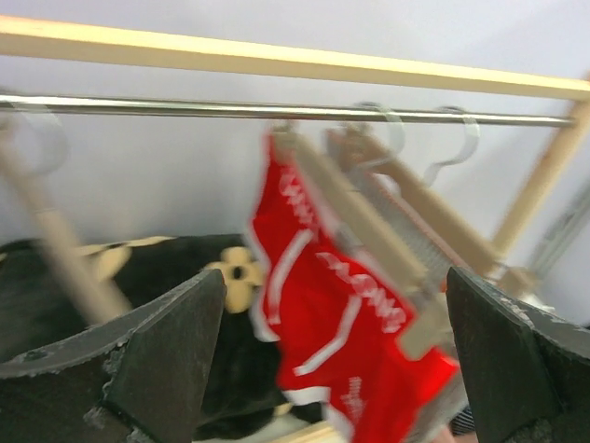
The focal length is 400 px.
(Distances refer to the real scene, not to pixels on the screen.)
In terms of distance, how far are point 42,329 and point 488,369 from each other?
1.816 feet

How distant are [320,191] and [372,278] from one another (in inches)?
3.48

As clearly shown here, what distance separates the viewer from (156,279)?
0.577 m

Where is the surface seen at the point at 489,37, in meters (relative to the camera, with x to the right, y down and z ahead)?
(0.315, -0.298, 0.618)

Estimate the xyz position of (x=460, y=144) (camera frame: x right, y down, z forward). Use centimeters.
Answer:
(32.3, -15.1, 75.2)

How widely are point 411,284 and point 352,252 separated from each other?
0.254ft

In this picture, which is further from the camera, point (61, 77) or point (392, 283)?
point (61, 77)

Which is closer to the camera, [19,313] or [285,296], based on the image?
[285,296]

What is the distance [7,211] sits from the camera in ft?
2.021

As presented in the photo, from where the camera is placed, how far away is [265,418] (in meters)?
0.632

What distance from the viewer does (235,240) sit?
0.675 metres

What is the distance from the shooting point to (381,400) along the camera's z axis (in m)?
0.328

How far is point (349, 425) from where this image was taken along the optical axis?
37.9 cm

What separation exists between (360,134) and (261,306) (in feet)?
0.751

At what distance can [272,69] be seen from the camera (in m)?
0.215

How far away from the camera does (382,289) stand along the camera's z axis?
0.326 metres

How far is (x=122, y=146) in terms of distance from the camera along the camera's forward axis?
1.971 ft

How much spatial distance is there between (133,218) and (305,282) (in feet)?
1.240

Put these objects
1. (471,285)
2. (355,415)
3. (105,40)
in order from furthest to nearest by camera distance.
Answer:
(355,415) → (105,40) → (471,285)

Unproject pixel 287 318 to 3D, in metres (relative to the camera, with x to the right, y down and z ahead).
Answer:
(-0.007, 0.107, 0.446)

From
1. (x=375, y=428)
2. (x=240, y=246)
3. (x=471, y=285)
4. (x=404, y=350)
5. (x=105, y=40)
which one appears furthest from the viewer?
(x=240, y=246)

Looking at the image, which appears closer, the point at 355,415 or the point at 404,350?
the point at 404,350

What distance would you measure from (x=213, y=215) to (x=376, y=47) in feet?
1.259
